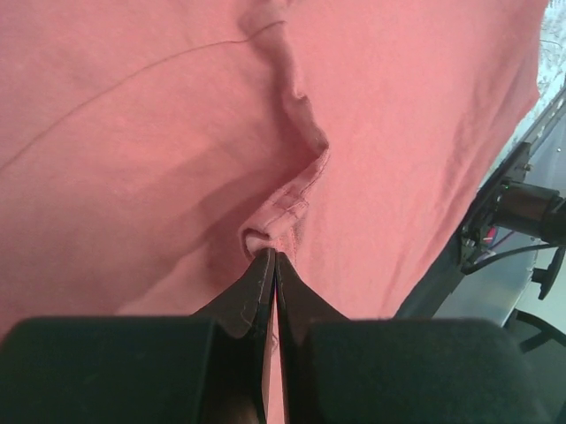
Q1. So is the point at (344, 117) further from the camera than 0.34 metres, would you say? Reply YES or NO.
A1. NO

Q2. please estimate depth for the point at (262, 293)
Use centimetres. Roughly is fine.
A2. approx. 9 centimetres

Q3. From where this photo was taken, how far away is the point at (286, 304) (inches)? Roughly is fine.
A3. approx. 3 inches

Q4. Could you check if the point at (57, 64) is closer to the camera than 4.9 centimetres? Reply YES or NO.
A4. NO

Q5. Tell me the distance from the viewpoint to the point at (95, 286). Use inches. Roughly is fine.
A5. approx. 5 inches

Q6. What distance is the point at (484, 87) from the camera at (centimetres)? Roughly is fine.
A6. approx. 32 centimetres

